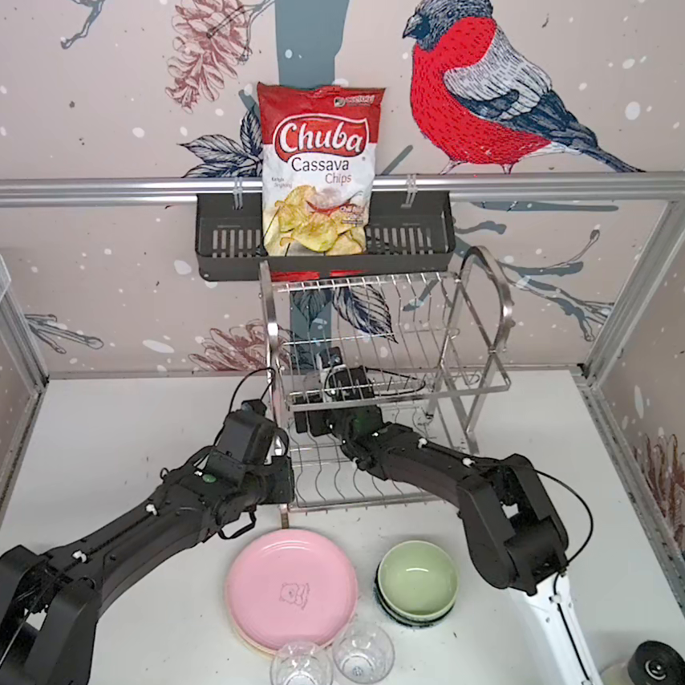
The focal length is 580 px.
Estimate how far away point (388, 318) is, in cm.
119.3
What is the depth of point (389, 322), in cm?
120.6
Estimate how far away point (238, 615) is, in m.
0.872
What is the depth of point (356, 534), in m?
0.992
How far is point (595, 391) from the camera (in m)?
1.277
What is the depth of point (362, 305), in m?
1.174
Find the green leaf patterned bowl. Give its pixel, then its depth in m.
(413, 603), 0.876 m
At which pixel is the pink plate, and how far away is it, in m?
(288, 585), 0.908 m
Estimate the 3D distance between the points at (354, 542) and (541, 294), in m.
0.616
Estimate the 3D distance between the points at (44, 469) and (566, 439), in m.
0.994
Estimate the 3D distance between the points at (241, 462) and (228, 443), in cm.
2.9
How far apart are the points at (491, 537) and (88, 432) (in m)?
0.818
